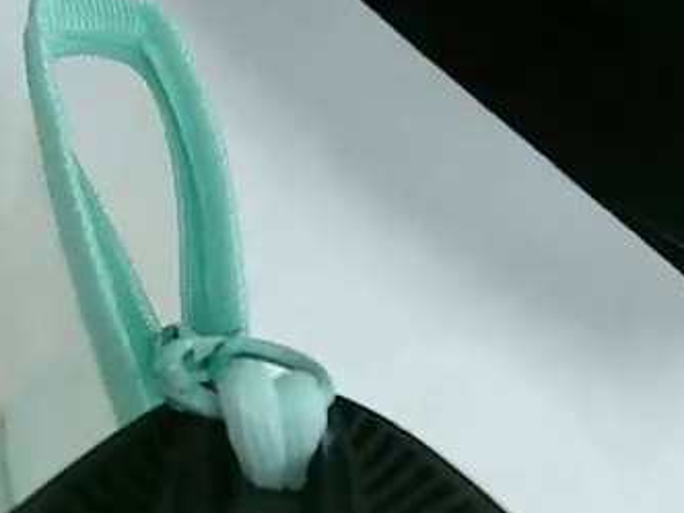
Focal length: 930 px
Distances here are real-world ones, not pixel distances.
[INFO] line length point (450, 221) to point (217, 95): 13.2 centimeters
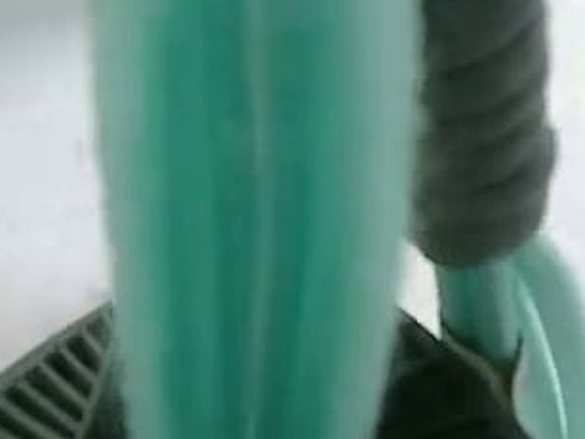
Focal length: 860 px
[INFO] line length point (23, 58) to point (21, 10): 3.7 centimeters
